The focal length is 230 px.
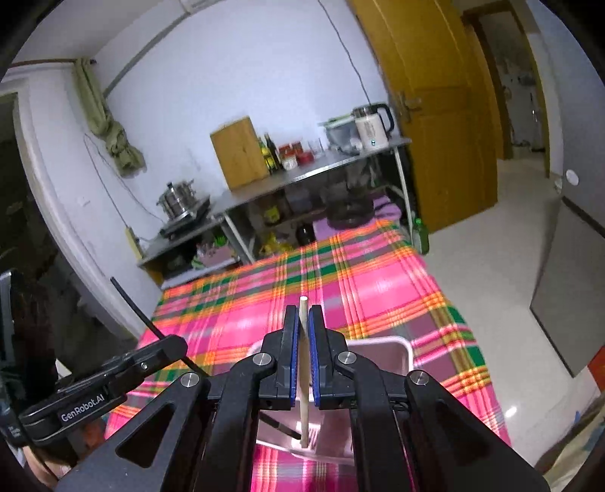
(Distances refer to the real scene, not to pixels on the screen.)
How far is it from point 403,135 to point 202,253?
1.385 meters

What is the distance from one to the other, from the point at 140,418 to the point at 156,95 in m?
1.899

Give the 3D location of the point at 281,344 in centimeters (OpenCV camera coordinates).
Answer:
(-0.8, 3.7, 9.2)

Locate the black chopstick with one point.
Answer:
[134,307]

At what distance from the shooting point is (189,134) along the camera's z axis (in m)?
1.346

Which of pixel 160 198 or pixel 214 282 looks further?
pixel 160 198

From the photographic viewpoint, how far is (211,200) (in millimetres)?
1580

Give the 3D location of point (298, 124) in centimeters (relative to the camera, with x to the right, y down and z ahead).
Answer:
(-1.4, -86.2, 137.7)

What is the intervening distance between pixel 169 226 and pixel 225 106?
87.1 cm

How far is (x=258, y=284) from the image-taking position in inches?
21.25

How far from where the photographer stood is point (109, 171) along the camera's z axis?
1132 millimetres

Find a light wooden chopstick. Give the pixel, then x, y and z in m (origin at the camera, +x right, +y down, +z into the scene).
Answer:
[303, 364], at (0.002, 0.061, 0.119)

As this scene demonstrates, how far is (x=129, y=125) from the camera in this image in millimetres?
1205

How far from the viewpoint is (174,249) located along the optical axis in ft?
4.754

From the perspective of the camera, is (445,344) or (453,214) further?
(453,214)

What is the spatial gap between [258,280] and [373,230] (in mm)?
304

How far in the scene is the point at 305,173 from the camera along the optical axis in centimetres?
115.3

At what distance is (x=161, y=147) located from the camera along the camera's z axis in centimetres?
135.8

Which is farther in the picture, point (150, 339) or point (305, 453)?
point (150, 339)
